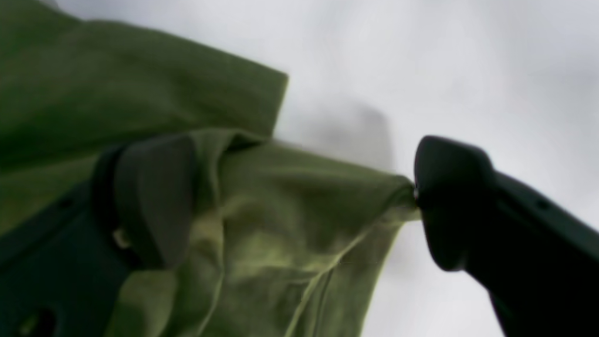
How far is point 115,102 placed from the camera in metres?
0.11

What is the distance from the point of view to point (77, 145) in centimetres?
10.7

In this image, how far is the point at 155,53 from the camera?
110mm

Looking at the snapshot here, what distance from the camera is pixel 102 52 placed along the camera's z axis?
0.11 meters

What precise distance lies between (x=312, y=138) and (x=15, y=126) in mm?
109

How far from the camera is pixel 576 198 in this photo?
0.491 feet

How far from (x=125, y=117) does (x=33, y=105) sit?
0.03 meters

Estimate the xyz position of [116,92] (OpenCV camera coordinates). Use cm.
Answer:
(-6.0, -2.5, 10.6)

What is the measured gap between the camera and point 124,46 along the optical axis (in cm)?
10.9

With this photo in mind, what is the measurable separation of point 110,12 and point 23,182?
0.08 m

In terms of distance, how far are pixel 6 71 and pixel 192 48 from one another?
0.06m

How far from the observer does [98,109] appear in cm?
10.5

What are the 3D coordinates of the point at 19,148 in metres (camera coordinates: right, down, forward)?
(-0.091, -0.006, 0.105)

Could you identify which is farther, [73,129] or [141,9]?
[141,9]

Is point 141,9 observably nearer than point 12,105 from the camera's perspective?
No

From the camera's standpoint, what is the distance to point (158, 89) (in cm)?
10.8

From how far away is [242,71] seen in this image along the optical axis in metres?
0.11

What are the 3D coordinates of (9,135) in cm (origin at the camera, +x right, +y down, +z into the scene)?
(-9.4, -1.1, 10.4)

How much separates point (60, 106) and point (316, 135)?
9.8 cm
